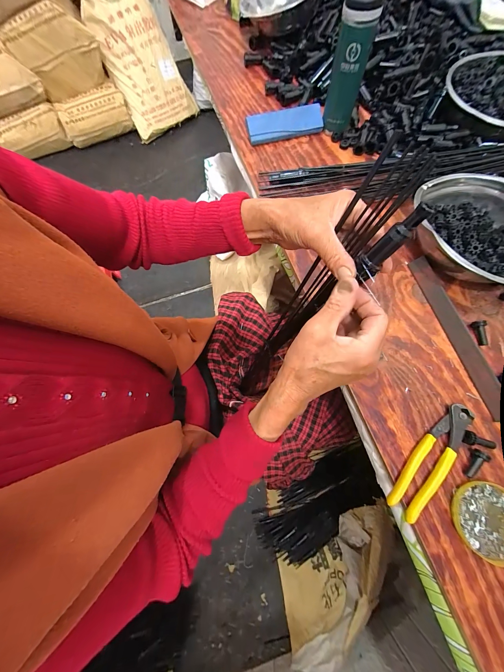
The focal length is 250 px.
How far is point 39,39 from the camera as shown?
1449 millimetres

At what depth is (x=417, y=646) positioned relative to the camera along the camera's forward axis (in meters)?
0.74

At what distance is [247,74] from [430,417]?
0.90 meters

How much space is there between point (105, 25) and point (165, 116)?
19.60 inches

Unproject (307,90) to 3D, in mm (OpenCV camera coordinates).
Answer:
(131, -583, 582)

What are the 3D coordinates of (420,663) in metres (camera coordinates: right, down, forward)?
(0.476, 0.925, 0.693)

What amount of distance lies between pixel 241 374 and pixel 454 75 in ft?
2.45

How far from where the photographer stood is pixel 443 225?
1.373 feet

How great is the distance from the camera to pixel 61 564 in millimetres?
122

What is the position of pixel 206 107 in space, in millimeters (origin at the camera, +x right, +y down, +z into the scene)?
(-352, -1783, 1913)

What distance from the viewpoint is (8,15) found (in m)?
1.30

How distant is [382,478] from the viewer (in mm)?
349

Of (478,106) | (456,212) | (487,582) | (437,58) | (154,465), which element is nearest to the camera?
(154,465)

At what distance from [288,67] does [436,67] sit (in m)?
0.33

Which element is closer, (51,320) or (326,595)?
(51,320)

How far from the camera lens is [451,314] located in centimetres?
38.2

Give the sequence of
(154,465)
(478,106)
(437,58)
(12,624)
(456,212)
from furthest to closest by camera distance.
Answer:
(437,58), (478,106), (456,212), (154,465), (12,624)

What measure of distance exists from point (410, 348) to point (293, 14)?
34.01 inches

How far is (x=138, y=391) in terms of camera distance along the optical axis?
9.49 inches

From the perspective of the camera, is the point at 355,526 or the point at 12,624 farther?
the point at 355,526

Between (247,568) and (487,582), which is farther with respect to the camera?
(247,568)

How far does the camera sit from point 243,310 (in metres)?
0.56

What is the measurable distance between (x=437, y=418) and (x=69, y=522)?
0.42 metres
